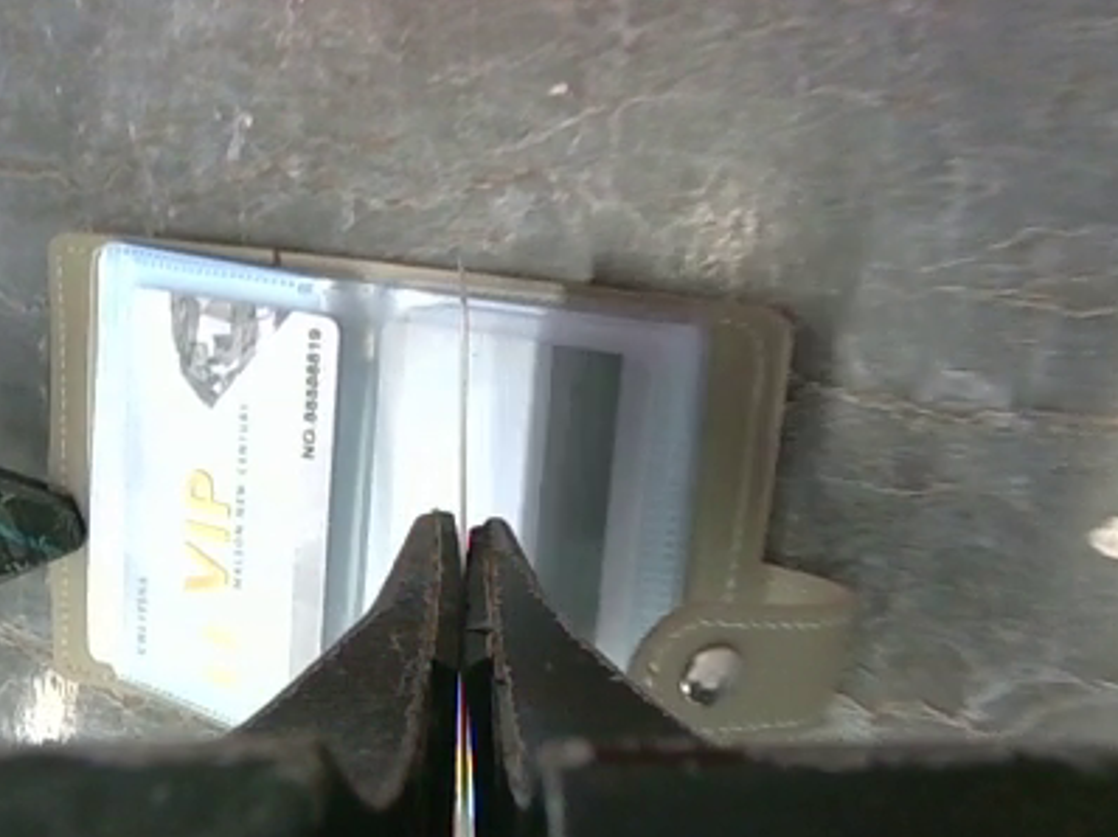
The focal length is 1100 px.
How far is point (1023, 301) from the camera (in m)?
0.158
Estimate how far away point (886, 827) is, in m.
0.033
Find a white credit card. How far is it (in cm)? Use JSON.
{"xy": [212, 456], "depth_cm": 22.3}
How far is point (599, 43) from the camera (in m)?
0.186
